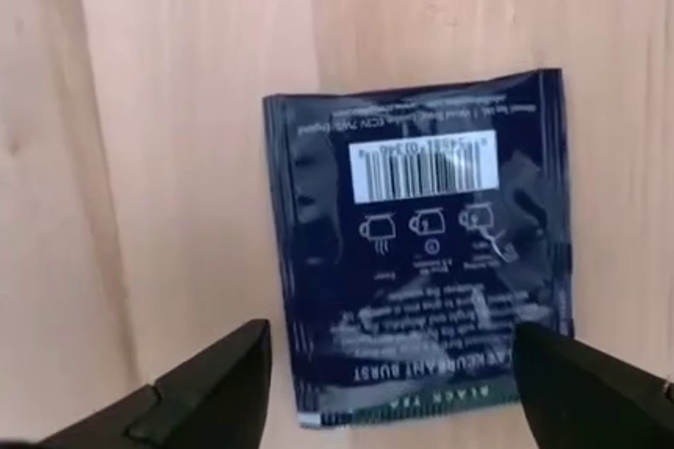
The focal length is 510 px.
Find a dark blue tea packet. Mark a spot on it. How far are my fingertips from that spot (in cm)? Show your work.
Where the fingertips would meet: pixel (396, 348), depth ≈ 11.0 cm
Dark blue tea packet: pixel (416, 247), depth ≈ 10.9 cm
Ahead = object depth − fingertip depth = 10.9 − 11.0 = -0.1 cm
Right of the fingertips ≈ 0.4 cm
Down from the fingertips ≈ -2.2 cm
Distance = √(ahead² + right² + down²) = √((-0.1)² + 0.4² + (-2.2)²) = 2.2 cm
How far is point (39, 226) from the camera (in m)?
0.108
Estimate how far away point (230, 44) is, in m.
0.105
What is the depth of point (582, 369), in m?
0.079
